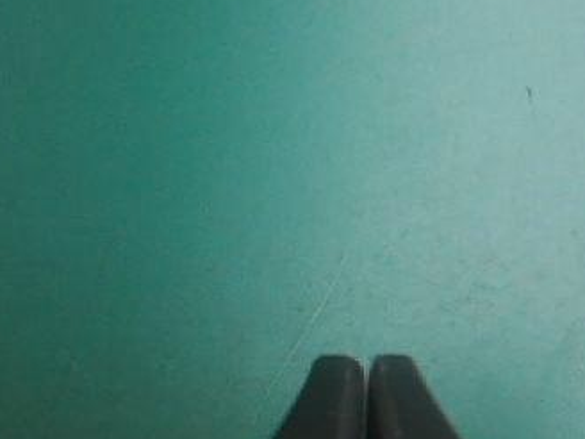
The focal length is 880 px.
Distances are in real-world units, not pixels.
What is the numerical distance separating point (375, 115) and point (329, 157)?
0.024 m

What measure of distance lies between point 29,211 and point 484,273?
0.178m

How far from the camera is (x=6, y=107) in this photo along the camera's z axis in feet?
1.202

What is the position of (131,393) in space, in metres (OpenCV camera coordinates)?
(-0.059, 0.064, 0.332)

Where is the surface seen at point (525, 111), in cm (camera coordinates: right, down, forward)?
(8.6, -4.0, 32.1)

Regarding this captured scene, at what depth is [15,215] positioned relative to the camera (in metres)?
0.356

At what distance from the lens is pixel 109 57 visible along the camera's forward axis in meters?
0.361

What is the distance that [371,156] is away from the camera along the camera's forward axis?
33.0 cm

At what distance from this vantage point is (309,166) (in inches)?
13.14

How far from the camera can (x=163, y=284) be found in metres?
0.337

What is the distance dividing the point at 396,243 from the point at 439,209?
20mm

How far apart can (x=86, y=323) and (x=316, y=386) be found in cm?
24.7

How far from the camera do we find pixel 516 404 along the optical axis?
0.301 m

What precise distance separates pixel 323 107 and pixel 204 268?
76mm

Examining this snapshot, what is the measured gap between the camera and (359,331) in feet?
1.041

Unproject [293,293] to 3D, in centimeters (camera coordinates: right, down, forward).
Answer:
(0.0, 2.7, 32.5)

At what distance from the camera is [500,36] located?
32.9 centimetres

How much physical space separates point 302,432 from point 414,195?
0.233m
